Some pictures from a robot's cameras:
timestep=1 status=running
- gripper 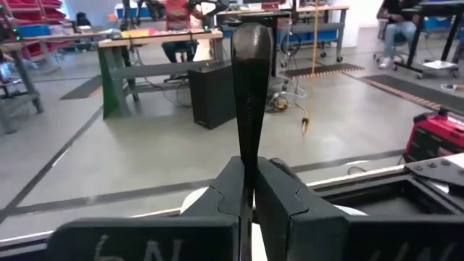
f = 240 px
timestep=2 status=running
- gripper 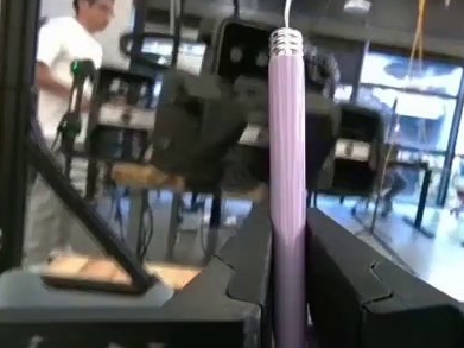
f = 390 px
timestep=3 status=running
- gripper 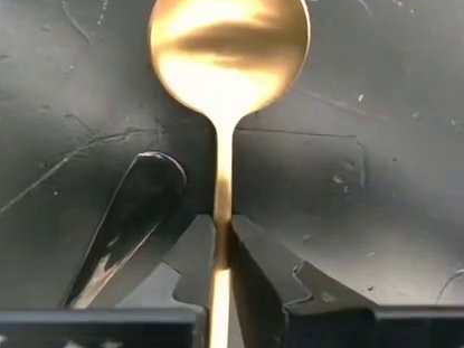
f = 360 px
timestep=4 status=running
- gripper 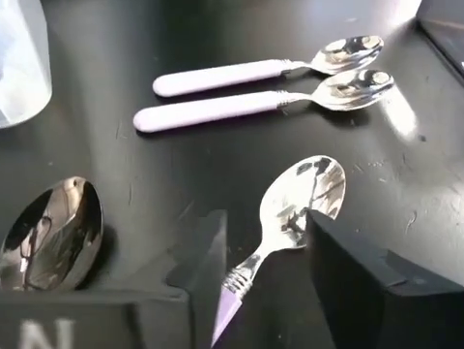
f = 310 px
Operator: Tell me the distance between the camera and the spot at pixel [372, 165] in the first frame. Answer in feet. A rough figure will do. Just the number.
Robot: 6
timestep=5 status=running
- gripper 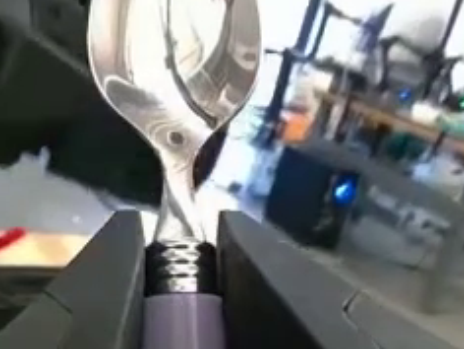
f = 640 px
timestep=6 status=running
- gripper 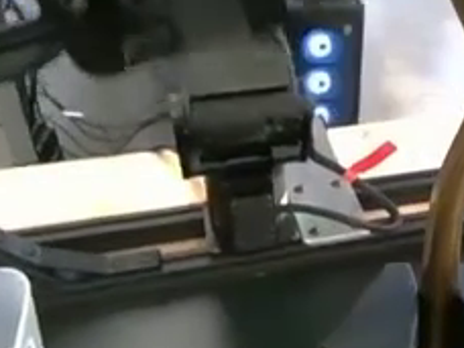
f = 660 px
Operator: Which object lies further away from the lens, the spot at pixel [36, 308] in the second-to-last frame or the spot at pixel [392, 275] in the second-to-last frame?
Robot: spot at pixel [392, 275] in the second-to-last frame
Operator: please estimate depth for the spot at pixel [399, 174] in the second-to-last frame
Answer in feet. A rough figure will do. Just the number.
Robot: 12
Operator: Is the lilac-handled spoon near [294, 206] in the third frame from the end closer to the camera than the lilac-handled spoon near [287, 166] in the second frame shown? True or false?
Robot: false
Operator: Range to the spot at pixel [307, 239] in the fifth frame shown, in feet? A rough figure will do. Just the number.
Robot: 12
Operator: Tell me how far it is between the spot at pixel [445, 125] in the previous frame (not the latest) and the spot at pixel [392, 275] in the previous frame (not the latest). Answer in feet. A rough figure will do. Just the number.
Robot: 3
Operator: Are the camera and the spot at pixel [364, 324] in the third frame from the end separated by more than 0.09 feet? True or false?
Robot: true
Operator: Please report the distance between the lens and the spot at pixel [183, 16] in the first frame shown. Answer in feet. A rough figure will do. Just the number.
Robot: 10
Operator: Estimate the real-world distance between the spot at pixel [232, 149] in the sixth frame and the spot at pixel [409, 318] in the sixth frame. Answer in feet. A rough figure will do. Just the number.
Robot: 1
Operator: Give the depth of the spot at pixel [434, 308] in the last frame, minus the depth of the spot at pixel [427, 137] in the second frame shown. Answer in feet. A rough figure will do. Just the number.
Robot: -14
